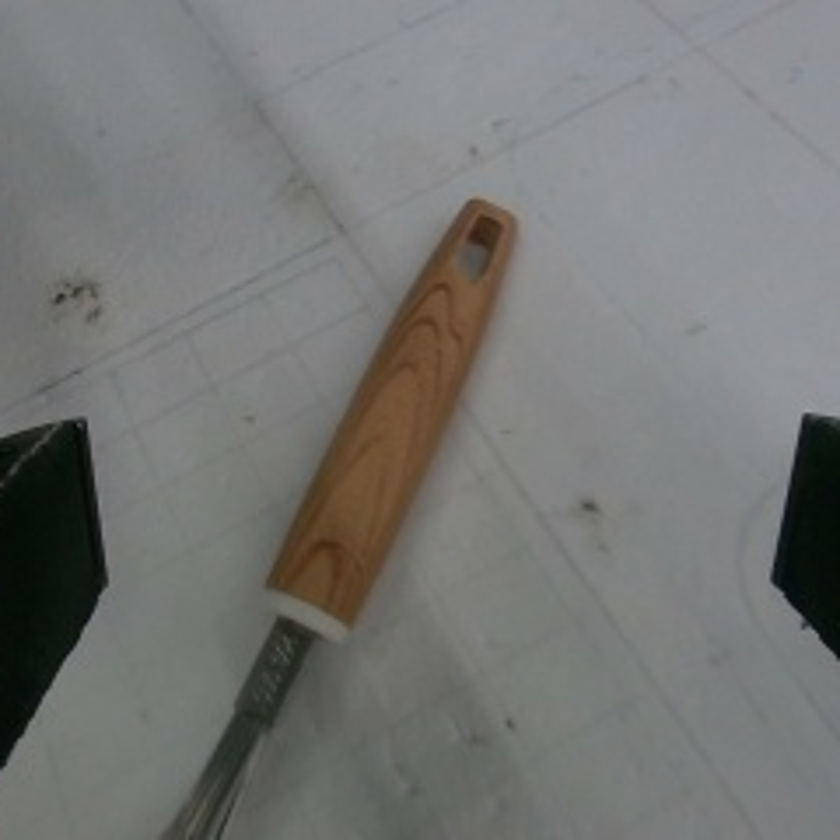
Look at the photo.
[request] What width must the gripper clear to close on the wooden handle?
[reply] About 22 millimetres across.
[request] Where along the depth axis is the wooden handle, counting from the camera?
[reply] I'd say 168 millimetres.
